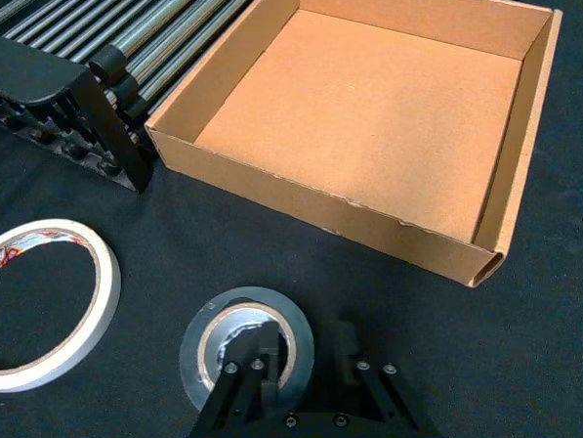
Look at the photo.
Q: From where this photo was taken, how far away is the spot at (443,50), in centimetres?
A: 29.9 centimetres
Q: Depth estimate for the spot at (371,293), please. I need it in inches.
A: 8.0 inches
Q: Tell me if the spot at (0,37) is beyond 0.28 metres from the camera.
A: nope
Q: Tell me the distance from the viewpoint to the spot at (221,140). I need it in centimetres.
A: 26.5 centimetres
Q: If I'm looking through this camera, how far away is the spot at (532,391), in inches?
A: 6.8 inches
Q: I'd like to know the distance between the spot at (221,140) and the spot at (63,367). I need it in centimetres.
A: 16.1 centimetres
